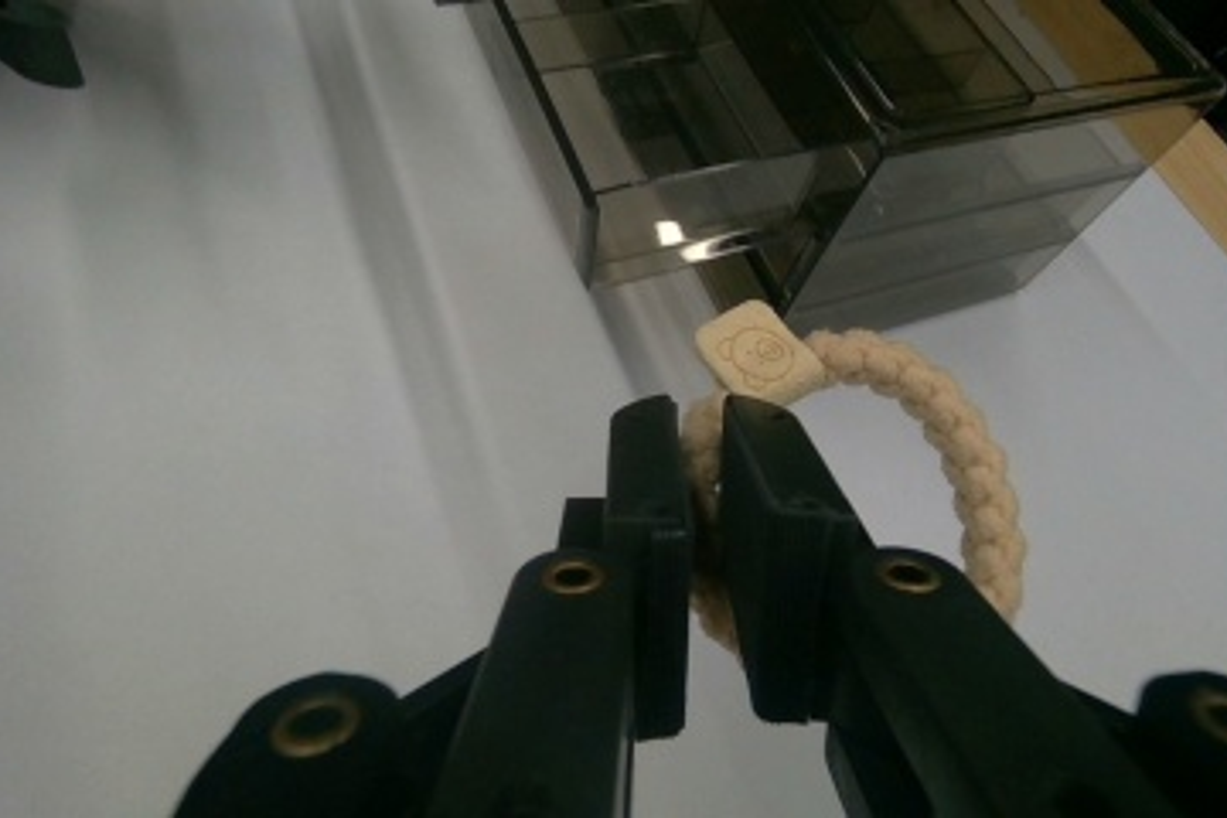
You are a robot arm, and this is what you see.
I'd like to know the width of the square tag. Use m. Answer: Around 0.014 m across.
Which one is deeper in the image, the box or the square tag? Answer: It would be the box.
